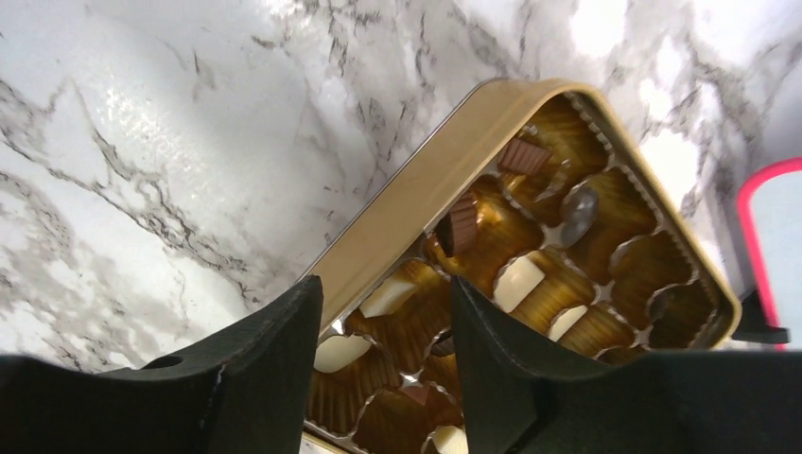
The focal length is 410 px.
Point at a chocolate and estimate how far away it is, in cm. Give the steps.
Location: (522, 156)
Edges: (518, 173), (530, 143)
Apparent span = sqrt((530 - 518)**2 + (173 - 143)**2) = 32 px
True span ~ 1.4 cm
Depth = focal length * true span / apparent span = 410 * 1.4 / 32 = 17.9 cm
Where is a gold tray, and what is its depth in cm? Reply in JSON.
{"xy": [633, 273], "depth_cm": 21.4}
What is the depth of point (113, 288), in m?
0.186
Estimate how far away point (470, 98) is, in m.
0.193
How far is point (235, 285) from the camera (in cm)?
20.0
